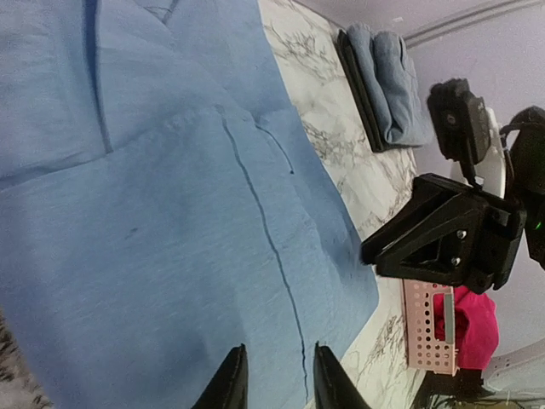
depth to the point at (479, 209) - 15.8 centimeters
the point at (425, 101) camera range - 60.4 centimeters
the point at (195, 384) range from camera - 10.5 centimeters
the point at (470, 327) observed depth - 38.0 centimeters
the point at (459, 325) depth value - 39.9 centimeters
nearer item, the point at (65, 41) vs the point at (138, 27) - the point at (65, 41)
